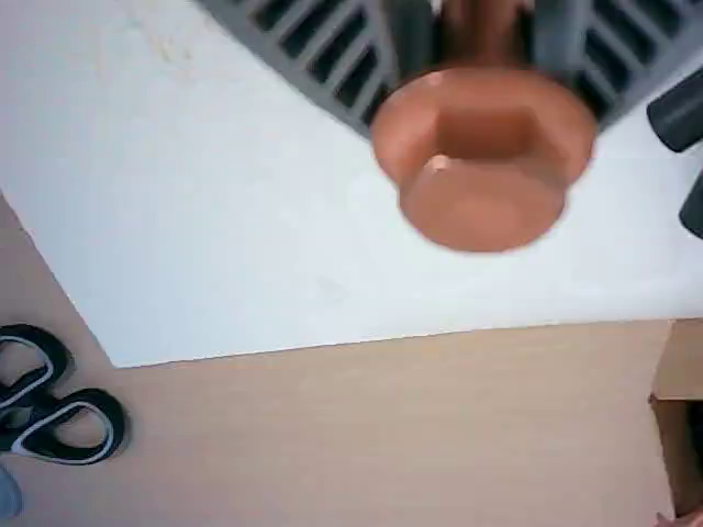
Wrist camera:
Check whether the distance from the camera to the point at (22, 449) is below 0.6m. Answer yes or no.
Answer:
Yes
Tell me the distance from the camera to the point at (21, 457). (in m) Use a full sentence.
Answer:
The range from the camera to the point at (21, 457) is 0.239m.
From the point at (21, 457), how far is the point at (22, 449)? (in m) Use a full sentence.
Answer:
The segment joining the point at (21, 457) and the point at (22, 449) has a length of 0.004m.
